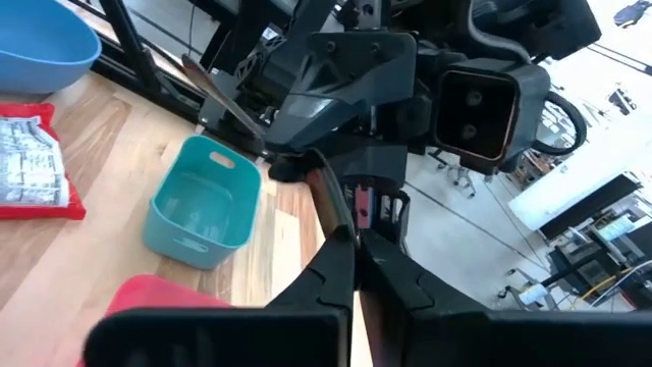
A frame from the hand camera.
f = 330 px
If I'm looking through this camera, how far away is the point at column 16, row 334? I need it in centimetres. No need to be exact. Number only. 23
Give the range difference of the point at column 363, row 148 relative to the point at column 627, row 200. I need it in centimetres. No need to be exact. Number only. -348
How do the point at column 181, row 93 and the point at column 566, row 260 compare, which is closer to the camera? point at column 181, row 93
